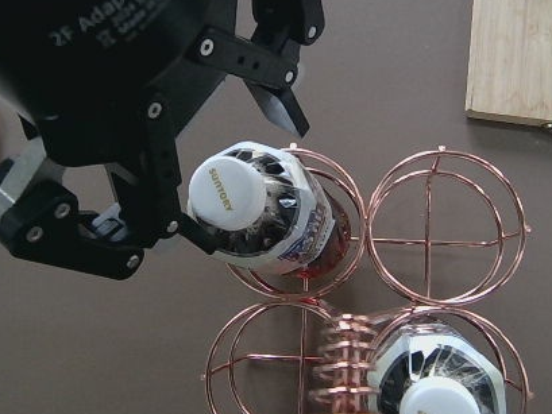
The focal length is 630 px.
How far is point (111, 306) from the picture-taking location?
0.476 meters

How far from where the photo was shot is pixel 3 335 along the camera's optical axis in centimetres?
47.5

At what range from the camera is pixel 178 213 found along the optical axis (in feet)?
0.727

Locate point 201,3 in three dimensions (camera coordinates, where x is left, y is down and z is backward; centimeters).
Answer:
(1.9, -5.3, -16.1)

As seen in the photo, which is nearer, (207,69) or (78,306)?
(207,69)

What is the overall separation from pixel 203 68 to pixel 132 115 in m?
0.029

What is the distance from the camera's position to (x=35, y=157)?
196mm

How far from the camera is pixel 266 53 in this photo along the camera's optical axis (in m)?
0.222

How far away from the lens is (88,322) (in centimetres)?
47.4

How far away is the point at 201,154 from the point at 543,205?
0.873ft

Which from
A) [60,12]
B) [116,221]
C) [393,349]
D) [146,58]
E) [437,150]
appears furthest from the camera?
[437,150]

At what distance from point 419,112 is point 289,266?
0.219 m

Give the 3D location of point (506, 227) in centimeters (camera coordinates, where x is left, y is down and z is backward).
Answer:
(-17.5, 1.5, -47.2)

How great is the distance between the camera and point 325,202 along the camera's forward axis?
0.340m

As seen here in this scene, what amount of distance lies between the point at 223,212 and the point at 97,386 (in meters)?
0.261

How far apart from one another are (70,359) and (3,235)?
0.992ft

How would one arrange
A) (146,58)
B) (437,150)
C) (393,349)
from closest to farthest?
(146,58)
(393,349)
(437,150)

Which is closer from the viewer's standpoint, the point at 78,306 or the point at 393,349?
the point at 393,349

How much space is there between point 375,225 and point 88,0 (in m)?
0.366

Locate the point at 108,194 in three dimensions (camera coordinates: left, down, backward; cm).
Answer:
(13.0, -1.0, -49.1)

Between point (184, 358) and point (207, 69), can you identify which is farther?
point (184, 358)

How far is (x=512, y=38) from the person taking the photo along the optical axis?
48.6cm

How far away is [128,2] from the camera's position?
0.141 m
